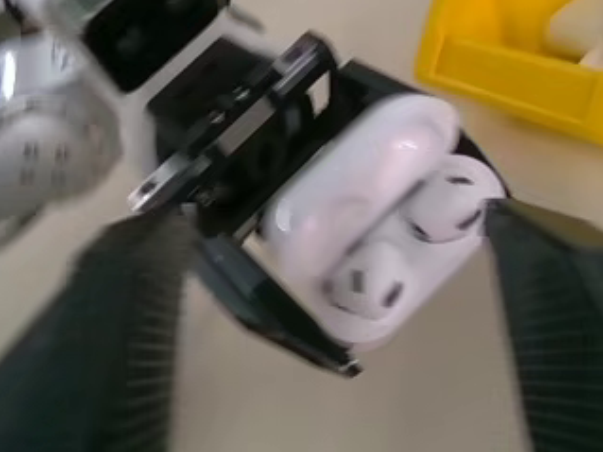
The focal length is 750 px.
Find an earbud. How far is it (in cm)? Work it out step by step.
Pixel: (373, 280)
Opposite edges: (345, 309), (400, 254)
Span in the image = √((400 − 345)² + (309 − 254)²) = 78 px
Real span ≈ 1.9 cm
Distance = focal length × real span / span in the image = 750 × 1.9 / 78 = 18.3 cm
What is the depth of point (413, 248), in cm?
18.2
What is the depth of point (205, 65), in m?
0.230
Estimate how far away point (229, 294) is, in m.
0.190
